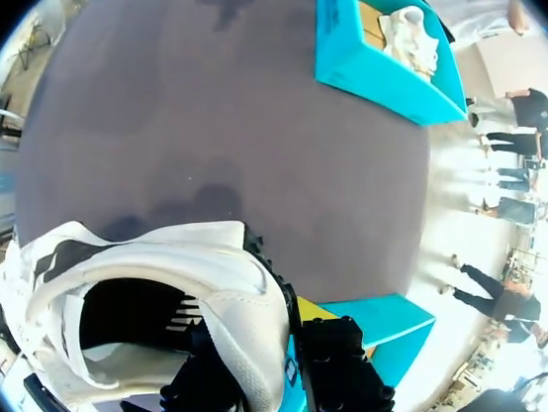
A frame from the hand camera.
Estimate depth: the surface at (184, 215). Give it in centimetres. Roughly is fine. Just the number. 29
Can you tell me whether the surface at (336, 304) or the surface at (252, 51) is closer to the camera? surface at (252, 51)
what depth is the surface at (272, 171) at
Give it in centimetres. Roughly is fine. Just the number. 32
